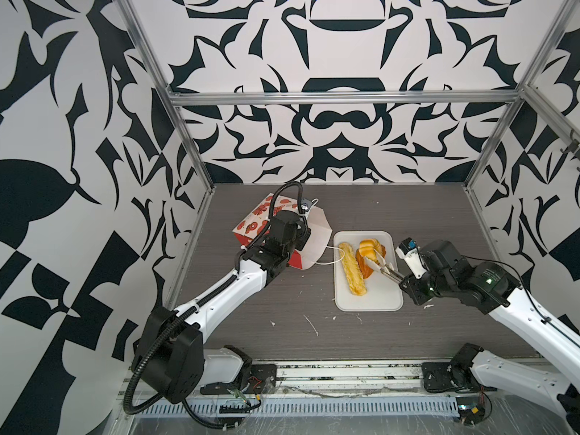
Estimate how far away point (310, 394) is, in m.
0.73
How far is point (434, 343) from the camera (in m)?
0.82
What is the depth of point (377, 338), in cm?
82.2
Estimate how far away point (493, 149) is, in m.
1.11
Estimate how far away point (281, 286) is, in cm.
93.9
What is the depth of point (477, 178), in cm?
122.0
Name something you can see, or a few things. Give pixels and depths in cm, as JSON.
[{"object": "white slotted cable duct", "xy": [202, 407], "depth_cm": 71.3}]
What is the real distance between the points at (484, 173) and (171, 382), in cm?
126.3
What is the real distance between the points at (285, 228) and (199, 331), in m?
0.27
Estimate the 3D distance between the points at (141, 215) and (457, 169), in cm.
121.6
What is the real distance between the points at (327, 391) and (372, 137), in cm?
88.0
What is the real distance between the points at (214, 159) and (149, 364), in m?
0.90
